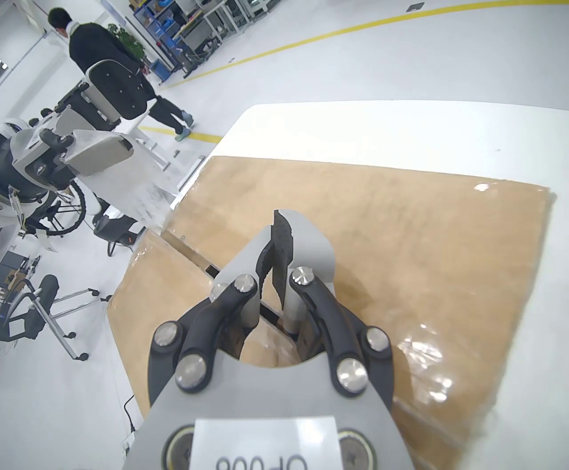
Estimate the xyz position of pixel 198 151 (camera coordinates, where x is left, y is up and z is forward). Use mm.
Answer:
(822, 786, 2246)

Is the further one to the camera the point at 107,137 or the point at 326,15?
the point at 326,15

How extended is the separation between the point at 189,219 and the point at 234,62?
3826mm

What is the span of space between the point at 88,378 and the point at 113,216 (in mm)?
1276

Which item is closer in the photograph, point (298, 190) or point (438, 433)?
point (438, 433)

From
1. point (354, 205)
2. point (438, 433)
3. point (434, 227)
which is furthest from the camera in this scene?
point (354, 205)

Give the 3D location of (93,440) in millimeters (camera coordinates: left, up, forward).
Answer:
(1133, -1328, 1153)

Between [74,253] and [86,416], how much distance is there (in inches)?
91.20

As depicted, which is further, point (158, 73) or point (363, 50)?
point (158, 73)

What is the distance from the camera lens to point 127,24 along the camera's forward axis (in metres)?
4.413

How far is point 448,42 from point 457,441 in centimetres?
195.3

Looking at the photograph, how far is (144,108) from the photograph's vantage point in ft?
0.776

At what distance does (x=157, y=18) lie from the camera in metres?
4.257

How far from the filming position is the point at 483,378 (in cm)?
7.0

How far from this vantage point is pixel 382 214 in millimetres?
123

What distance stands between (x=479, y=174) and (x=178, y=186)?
2173 millimetres

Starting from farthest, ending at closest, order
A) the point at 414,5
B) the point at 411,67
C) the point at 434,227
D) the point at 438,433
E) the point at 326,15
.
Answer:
the point at 326,15
the point at 414,5
the point at 411,67
the point at 434,227
the point at 438,433

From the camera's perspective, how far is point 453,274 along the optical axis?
3.52 inches

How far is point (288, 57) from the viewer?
87.96 inches

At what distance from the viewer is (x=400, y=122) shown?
0.348m

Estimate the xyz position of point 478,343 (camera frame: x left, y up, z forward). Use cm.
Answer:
(-7.9, -4.5, 7.5)

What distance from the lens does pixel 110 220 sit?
5.933 feet

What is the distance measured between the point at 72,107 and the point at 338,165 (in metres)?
0.258
